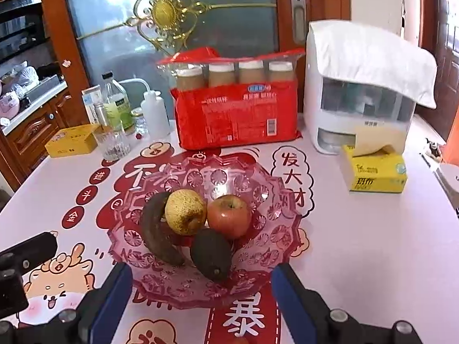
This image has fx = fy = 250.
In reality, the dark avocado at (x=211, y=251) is 2.2in wide.
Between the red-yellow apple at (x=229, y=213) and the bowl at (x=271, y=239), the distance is 2.8in.
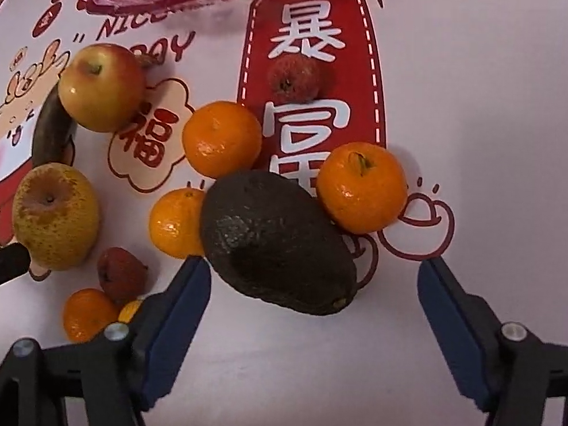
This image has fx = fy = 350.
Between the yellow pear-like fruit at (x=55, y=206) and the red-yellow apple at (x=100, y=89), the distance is 3.3in.
